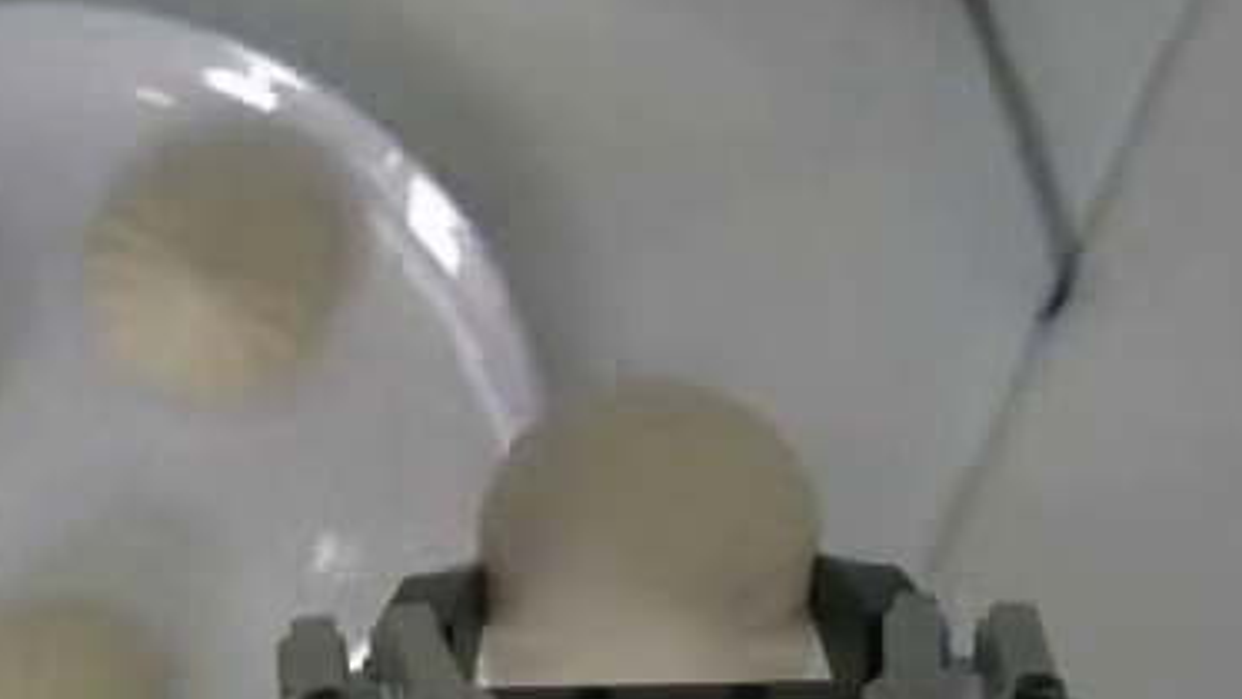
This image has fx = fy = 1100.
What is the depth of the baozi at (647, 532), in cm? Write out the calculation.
Actual size ≈ 7.3 cm
Opposite edges: (481, 532), (820, 532)
Size in pixels = 820 - 481 = 339 px
Depth = focal length * actual size / size in pixels = 1100 * 7.3 / 339 = 23.7 cm
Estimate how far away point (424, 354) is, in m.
0.406
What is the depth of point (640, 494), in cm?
23.4
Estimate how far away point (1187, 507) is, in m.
0.531
